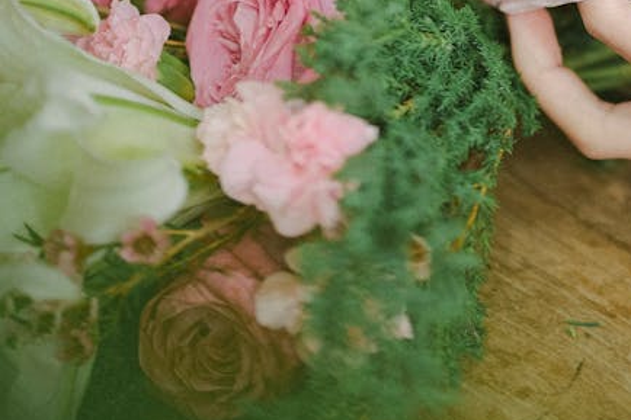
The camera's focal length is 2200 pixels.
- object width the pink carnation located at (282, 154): 4.4 cm
